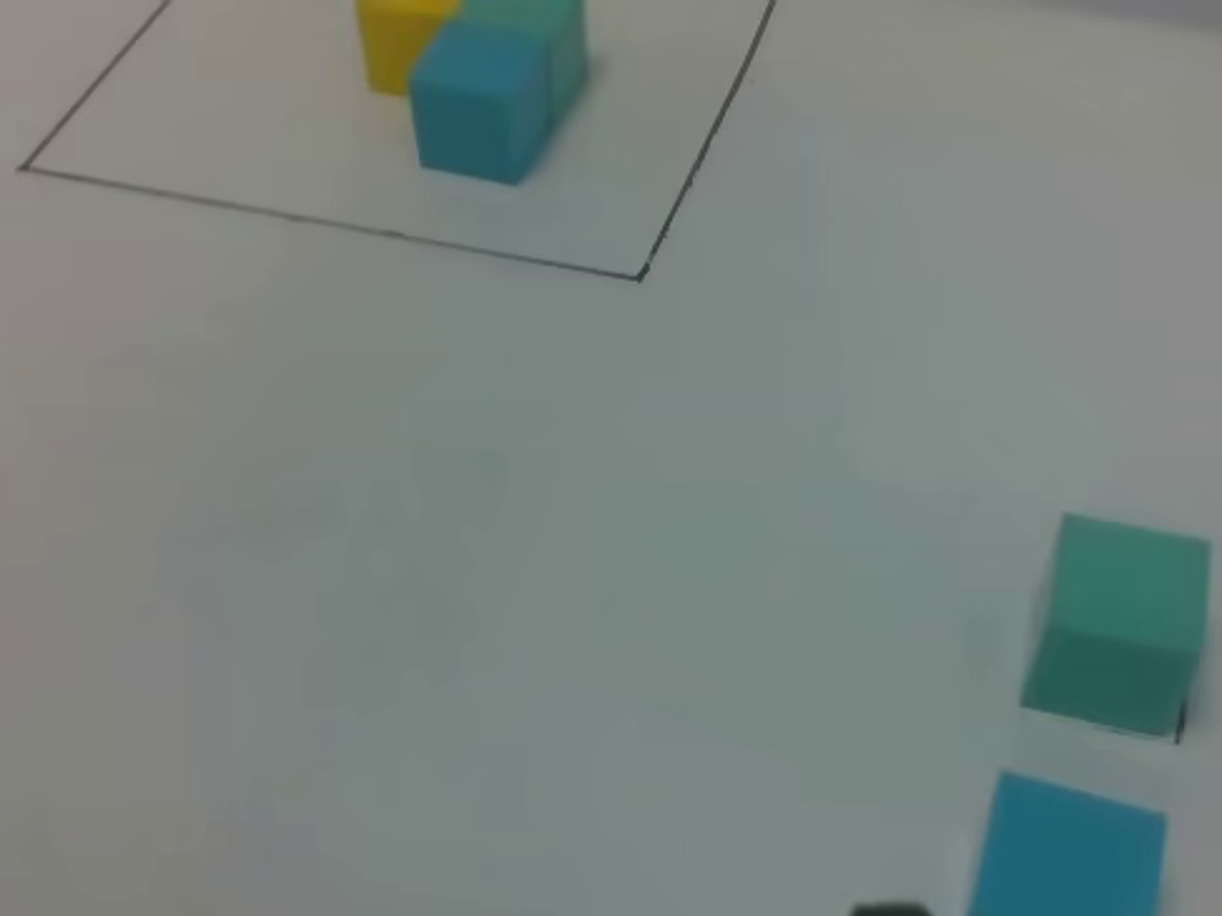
Horizontally in the photo, is the path from the yellow cube at 395,48 to the teal-green cube at 1125,613 to the right or to the left? Answer: Right.
Which way, up or down in the image, would the sky-blue cube at 1070,879 have to slide to end up at the teal-green cube at 1125,613? Answer: Up.
Which direction in the image, down or up, should the teal-green cube at 1125,613 be moved toward the yellow cube at 395,48? Answer: Up.
quick depth q: does the yellow cube at 395,48 need to go farther from the cam or closer to the cam to get to the sky-blue cube at 1070,879? Answer: Closer.
Moving the sky-blue cube at 1070,879 toward the yellow cube at 395,48: is that a move to the left or to the right in this view? Answer: Left.
Check this for me: is the teal-green cube at 1125,613 narrower than 2.7 centimetres? Answer: Nope.
